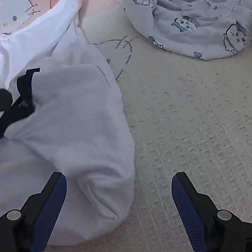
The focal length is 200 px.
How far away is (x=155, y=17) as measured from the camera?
237 millimetres

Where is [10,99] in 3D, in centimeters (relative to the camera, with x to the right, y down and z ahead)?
(-10.2, -2.3, 15.4)

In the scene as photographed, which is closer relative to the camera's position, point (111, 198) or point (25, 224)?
point (25, 224)

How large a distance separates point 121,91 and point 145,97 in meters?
0.025

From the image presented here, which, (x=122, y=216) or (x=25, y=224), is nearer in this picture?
(x=25, y=224)

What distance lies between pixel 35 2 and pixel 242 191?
579 millimetres

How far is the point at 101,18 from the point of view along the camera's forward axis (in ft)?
0.932

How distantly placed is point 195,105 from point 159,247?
11.8 cm

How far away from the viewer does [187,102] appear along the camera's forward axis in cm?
17.1

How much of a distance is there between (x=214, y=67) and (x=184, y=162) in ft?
0.344

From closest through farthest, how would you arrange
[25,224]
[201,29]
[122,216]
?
1. [25,224]
2. [122,216]
3. [201,29]

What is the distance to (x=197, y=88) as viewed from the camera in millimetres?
175

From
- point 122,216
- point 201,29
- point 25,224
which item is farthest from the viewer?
point 201,29

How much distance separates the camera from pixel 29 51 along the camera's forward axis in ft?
0.910

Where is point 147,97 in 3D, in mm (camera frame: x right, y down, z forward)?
(20, -26, 183)

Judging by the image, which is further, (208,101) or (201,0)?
(201,0)

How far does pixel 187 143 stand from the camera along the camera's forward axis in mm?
152

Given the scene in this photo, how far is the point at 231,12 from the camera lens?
203 mm

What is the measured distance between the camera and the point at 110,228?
5.04 inches

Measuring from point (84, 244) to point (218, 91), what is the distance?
0.171 meters

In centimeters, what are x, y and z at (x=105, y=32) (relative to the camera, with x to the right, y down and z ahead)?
(-2.7, -13.1, 25.7)

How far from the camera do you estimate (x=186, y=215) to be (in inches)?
3.38

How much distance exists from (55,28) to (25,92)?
189 mm
